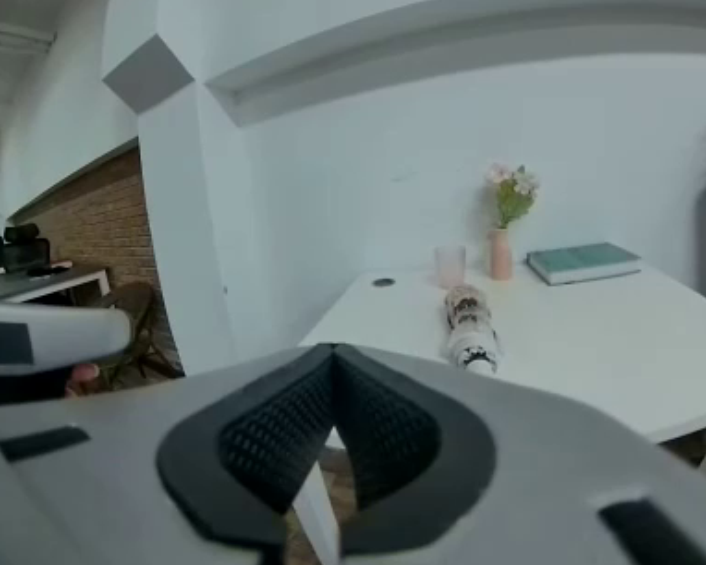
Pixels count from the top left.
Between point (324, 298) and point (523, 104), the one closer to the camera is point (523, 104).
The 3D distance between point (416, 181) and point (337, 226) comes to 29.4 centimetres.
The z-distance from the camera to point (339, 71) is 70.9 centimetres.
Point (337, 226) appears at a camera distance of 90.0 centimetres.
